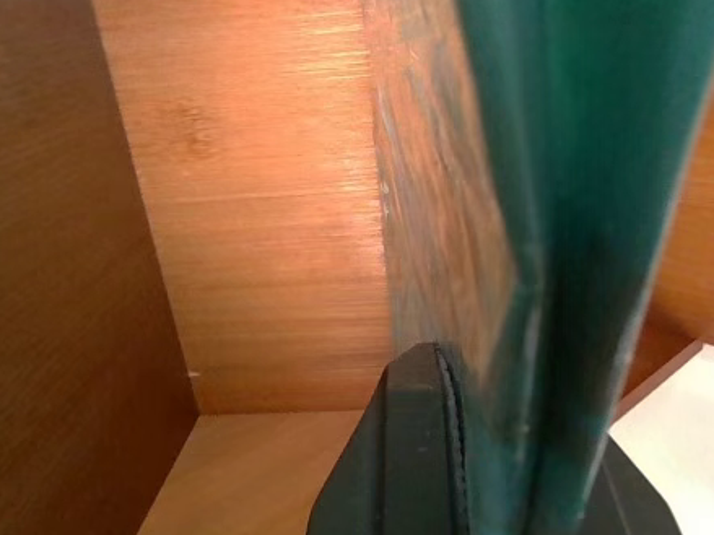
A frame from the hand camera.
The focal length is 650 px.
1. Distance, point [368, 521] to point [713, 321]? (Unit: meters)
About 0.241 meters
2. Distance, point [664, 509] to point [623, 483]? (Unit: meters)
About 0.005 meters
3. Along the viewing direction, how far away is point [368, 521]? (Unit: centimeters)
About 6.3 centimeters
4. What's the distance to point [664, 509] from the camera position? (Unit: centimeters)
About 6.6 centimeters
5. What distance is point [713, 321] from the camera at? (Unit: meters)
About 0.254 meters
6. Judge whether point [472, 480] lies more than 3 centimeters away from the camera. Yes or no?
Yes
